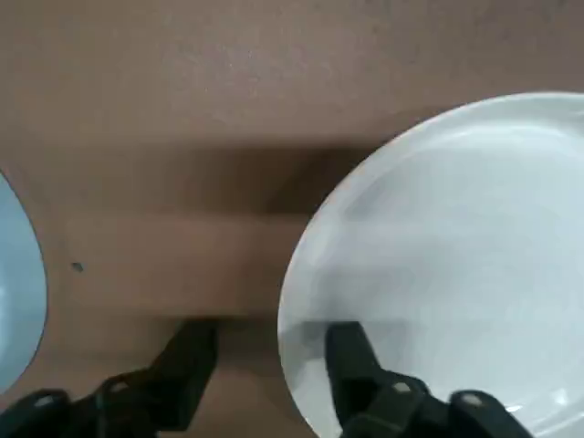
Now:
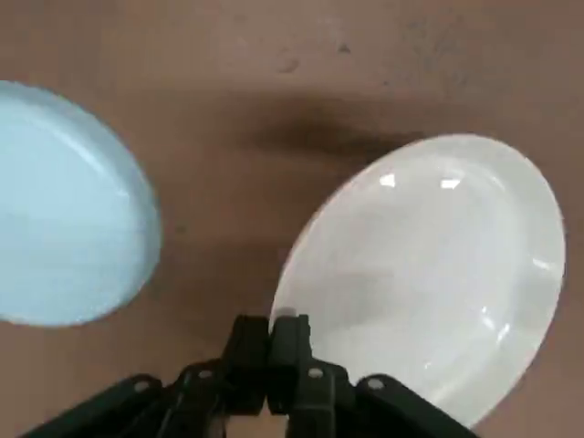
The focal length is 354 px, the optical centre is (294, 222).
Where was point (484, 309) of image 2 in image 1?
out of view
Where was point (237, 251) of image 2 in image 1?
[167, 298]
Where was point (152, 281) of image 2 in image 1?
[40, 355]
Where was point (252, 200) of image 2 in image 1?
[181, 212]
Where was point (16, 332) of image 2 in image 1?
out of view
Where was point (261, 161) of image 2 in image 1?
[189, 147]
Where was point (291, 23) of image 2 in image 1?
out of view
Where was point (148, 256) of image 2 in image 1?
[13, 316]
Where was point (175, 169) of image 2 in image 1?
[55, 169]
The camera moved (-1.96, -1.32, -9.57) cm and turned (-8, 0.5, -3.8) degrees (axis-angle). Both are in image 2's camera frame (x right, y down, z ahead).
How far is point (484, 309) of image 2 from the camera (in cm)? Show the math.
In image 1: out of view, so can't triangulate
Depth ≈ 20.2 cm
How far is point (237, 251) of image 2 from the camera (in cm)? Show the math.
In image 1: (167, 298)
Lens distortion: small
Without the rotation = (167, 298) rotated by (8, -0.5, 3.8) degrees = (163, 239)
Disparity in x = 163 - 237 = -74 px
Pixels from centre = 163 - 294 = -131 px
Depth = (focal length × move right - pixels from centre × move ahead) / disparity = (354 × (-1.96) - (-131) × (-9.57)) / (-74) = (-693.84 - 1253.67) / (-74) = -1947.51 / (-74) = 26.3 cm
